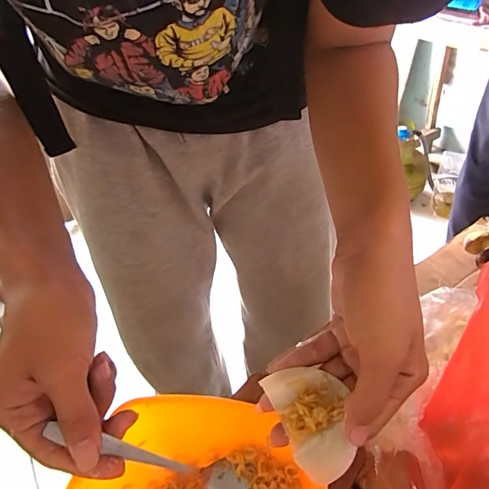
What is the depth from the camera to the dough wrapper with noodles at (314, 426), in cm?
26.5
